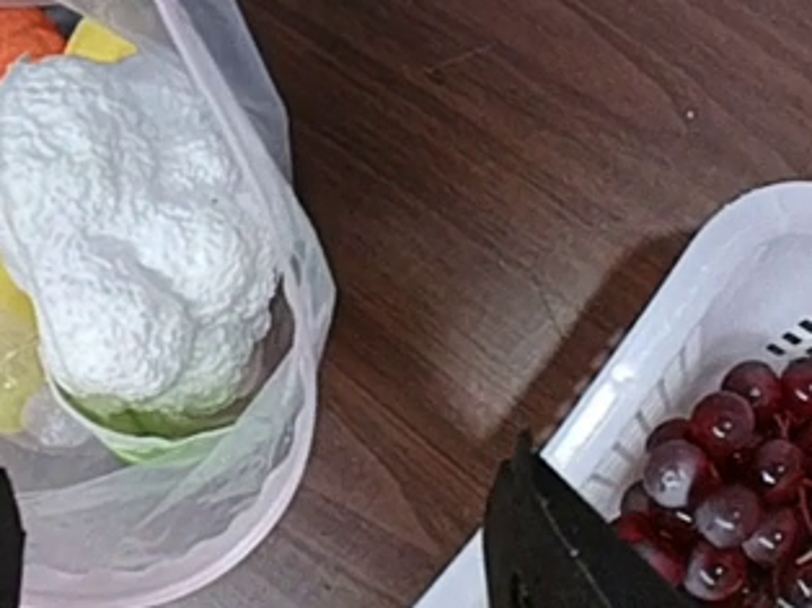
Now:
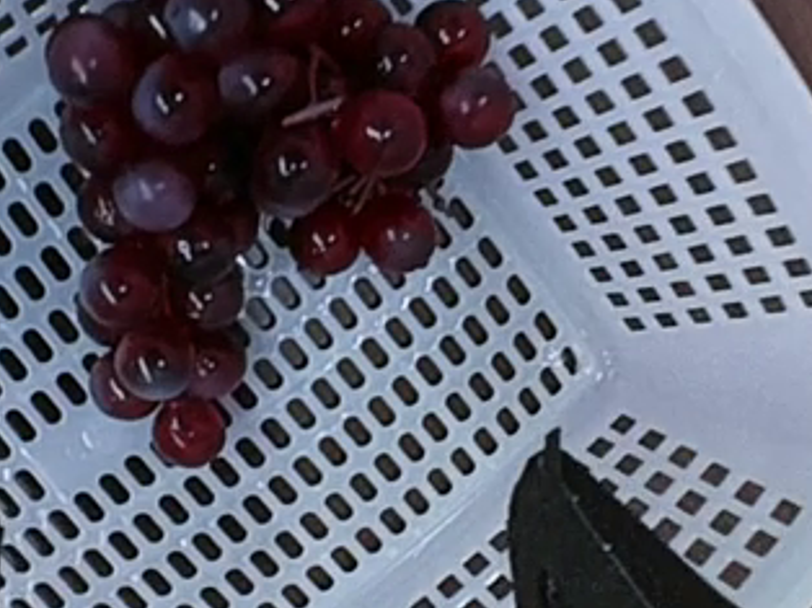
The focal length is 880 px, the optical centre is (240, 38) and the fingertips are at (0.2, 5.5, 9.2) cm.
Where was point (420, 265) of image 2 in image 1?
out of view
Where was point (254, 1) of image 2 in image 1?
[757, 487]
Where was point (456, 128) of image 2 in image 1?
out of view
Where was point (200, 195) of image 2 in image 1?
out of view
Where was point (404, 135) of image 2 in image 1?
out of view
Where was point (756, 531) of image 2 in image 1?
out of view
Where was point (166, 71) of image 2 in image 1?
[705, 557]
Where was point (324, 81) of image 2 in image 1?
out of view
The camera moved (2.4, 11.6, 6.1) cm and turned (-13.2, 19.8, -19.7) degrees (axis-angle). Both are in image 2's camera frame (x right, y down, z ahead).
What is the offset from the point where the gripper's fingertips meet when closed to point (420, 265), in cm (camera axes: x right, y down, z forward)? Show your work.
Same point in image 1: out of view, so can't triangulate
Depth: about 22.2 cm
Right of the camera: about 4.7 cm
Down from the camera: about 5.9 cm
Offset = (right, down, depth) - fingertips = (4.7, 5.9, 22.2) - (0.2, 5.5, 9.2) = (4.5, 0.4, 13.0) cm
Would closing now pinch that exact spot? no
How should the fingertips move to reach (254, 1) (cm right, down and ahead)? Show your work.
Same point in image 1: (757, 487)
Lens distortion: too large to triangulate
Depth: about 20.6 cm
Right of the camera = (x - centre x) * depth / focal length = (254 - 240) * 20.6 / 880 = 0.3 cm
Down from the camera = (y - centre y) * depth / focal length = (1 - 38) * 20.6 / 880 = -0.9 cm
Offset = (right, down, depth) - fingertips = (0.3, -0.9, 20.6) - (0.2, 5.5, 9.2) = (0.1, -6.4, 11.4) cm
Would closing now pinch that exact spot? no
